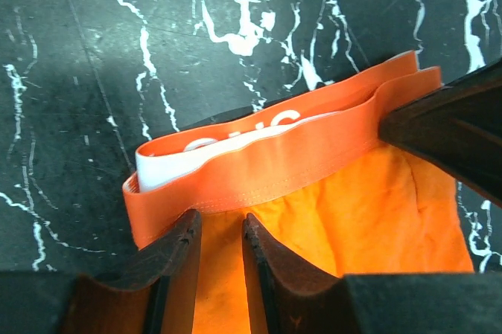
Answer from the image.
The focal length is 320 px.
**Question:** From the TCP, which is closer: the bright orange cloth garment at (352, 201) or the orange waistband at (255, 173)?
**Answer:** The orange waistband.

